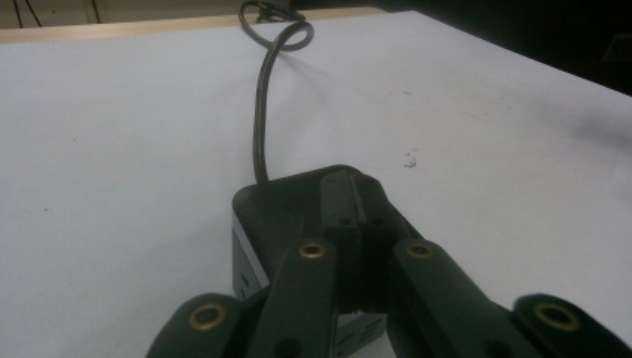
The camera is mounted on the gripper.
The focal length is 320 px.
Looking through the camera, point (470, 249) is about 204 mm away.
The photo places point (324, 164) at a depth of 244 mm.
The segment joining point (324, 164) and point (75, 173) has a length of 163 mm.
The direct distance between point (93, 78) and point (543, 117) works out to 466 mm.
